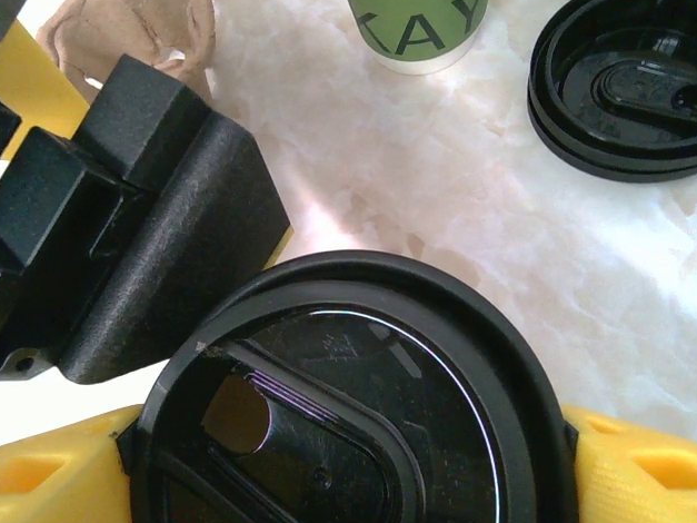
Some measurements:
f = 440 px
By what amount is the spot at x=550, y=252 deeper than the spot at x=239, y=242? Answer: The extra depth of the spot at x=550, y=252 over the spot at x=239, y=242 is 94 mm.
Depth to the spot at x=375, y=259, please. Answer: The camera's distance to the spot at x=375, y=259 comes out to 89 mm.
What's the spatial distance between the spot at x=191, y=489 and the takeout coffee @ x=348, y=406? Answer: The estimated distance from the takeout coffee @ x=348, y=406 to the spot at x=191, y=489 is 34 mm.
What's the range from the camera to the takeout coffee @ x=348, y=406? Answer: From where the picture was taken, the takeout coffee @ x=348, y=406 is about 80 mm away.
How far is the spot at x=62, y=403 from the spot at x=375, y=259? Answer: Going straight from the spot at x=62, y=403 to the spot at x=375, y=259 covers 220 mm.
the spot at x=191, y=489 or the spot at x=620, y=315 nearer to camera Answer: Of the spot at x=191, y=489 and the spot at x=620, y=315, the lower depth value goes to the spot at x=191, y=489.
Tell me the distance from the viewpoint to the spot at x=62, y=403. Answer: From the lens, the spot at x=62, y=403 is about 226 mm away.
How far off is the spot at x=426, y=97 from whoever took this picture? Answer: Along the camera's viewing axis, the spot at x=426, y=97 is 228 mm out.
